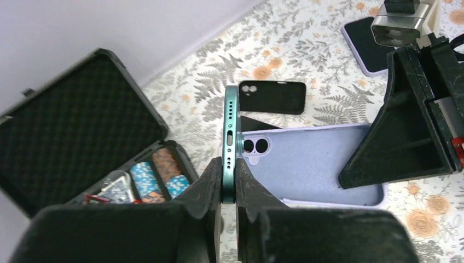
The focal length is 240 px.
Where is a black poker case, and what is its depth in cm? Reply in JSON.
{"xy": [84, 129], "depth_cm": 47.7}
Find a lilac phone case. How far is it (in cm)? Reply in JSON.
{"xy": [297, 168], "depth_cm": 23.9}
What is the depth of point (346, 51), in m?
0.53
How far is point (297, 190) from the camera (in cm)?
23.4
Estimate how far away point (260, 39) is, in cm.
59.6
